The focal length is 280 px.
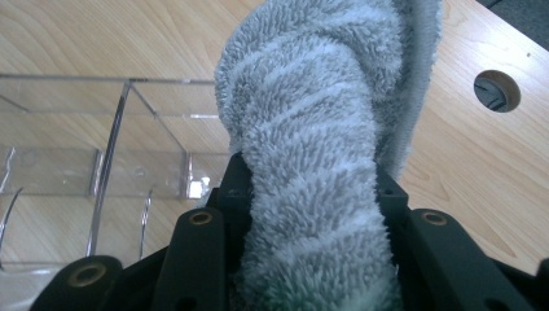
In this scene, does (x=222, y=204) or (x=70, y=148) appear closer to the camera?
(x=222, y=204)

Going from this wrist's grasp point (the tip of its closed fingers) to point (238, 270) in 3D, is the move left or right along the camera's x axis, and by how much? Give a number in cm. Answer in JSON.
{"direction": "left", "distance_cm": 1.8}

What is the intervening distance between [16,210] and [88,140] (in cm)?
8.0

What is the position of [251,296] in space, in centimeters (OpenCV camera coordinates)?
(-0.6, 3.6, 7.2)

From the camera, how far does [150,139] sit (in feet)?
0.85

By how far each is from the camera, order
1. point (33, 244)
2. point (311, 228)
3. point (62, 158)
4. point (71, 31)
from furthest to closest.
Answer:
1. point (71, 31)
2. point (62, 158)
3. point (33, 244)
4. point (311, 228)

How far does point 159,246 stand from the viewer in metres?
0.24

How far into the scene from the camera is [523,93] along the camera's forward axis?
0.29 m

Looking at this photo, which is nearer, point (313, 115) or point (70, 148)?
point (313, 115)

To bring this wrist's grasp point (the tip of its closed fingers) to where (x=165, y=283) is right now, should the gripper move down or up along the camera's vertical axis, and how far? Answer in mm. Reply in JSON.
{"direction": "down", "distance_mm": 17}

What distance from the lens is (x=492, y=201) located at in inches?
10.31

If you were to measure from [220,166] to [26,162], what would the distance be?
0.17 m

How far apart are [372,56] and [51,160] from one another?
286 millimetres

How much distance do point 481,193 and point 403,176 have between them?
7.5cm

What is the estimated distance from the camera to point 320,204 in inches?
2.76

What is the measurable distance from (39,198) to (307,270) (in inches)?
10.80

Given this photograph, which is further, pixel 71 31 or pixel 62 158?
pixel 71 31

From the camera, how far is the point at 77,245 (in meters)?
0.23

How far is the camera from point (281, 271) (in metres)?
0.07

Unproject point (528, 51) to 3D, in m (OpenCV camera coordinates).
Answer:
(0.282, -0.115, 0.310)

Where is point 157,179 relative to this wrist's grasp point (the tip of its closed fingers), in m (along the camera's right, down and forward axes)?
(-0.113, 0.015, 0.139)

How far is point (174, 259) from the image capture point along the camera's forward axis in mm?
58

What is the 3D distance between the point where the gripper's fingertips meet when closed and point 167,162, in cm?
17.8

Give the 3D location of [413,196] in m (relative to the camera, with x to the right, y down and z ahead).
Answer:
(0.129, 0.038, 0.259)

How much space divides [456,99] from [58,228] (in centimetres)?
39.3

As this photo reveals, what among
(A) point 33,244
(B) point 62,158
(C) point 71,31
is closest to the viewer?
(A) point 33,244

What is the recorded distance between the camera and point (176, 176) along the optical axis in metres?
0.25
